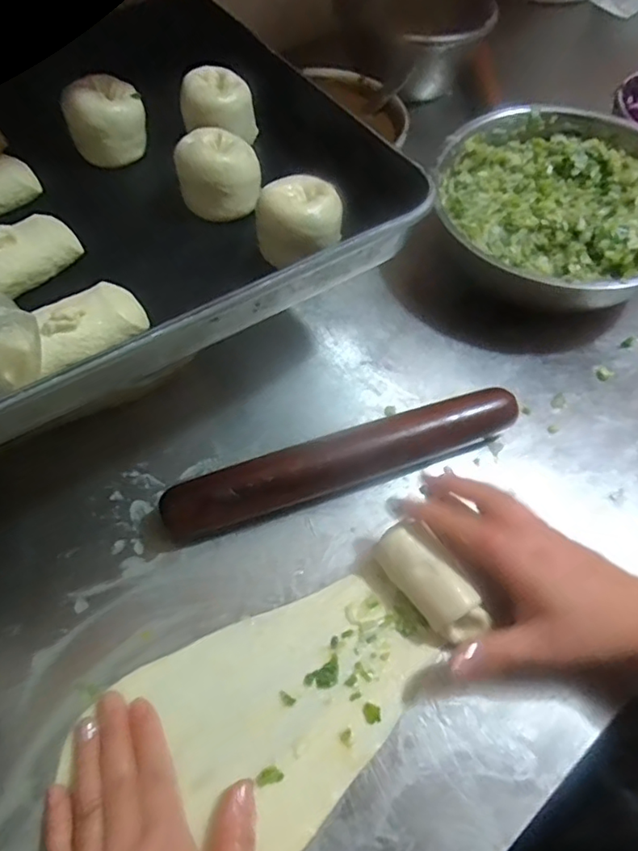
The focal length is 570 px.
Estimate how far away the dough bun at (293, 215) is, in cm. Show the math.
Edges: (292, 175), (292, 264)
Physical span ≈ 6.0 cm
Span in pixels = 264 − 175 = 89 px
Distance = focal length × physical span ÷ span in pixels = 570 × 6.0 ÷ 89 = 38.4 cm
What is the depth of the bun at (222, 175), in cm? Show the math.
Edges: (217, 127), (217, 222)
Physical span ≈ 7.1 cm
Span in pixels = 222 − 127 = 95 px
Distance = focal length × physical span ÷ span in pixels = 570 × 7.1 ÷ 95 = 42.6 cm
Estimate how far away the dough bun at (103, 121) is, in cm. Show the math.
Edges: (103, 74), (103, 168)
Physical span ≈ 7.5 cm
Span in pixels = 168 − 74 = 94 px
Distance = focal length × physical span ÷ span in pixels = 570 × 7.5 ÷ 94 = 45.5 cm
